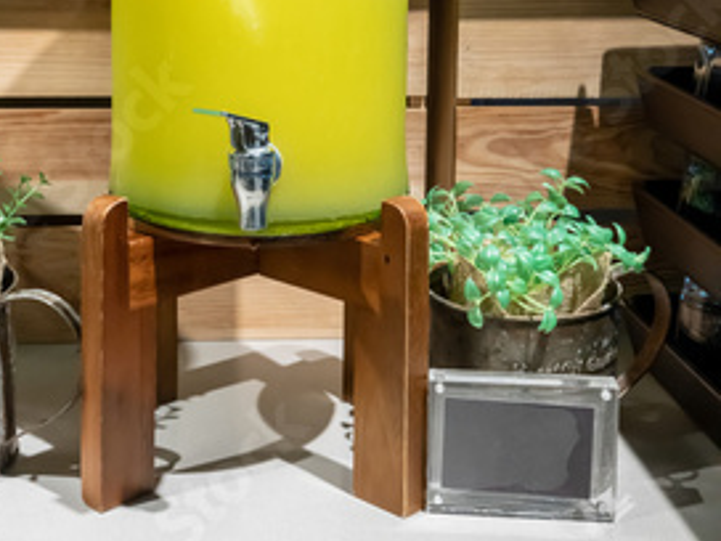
Operator: If I drew a straight line from the wooden stand at [197, 263] to the small glass sign holder at [523, 444], how long would it be, in centimetres? Roughly is fine.
Robot: 21 centimetres
Operator: If I'm looking through this camera, how far away is the small glass sign holder at [523, 444], in centimetres? Roughly is fine.
Robot: 110 centimetres
Operator: Could you estimate how far the wooden stand at [197, 263] is from the camera, in centimetres? Roughly is fine.
Robot: 116 centimetres
Operator: Find the depth of the metal bucket at [542, 348]. Report lengths in centimetres. Roughly is fine.
Robot: 112 centimetres
Operator: How far off is the spot at [17, 478] from whoever took this picture, in centimetres? Roughly is fine.
Robot: 116 centimetres
Operator: What's the distance from my viewpoint to the spot at [587, 99], in centimetres? Roughly is fine.
Robot: 137 centimetres
Operator: Less than 220 centimetres from the camera: is that where the spot at [324, 64] is?
Robot: yes
Operator: Can you tell if the spot at [263, 78] is more than 160 centimetres away from the camera?
Robot: no
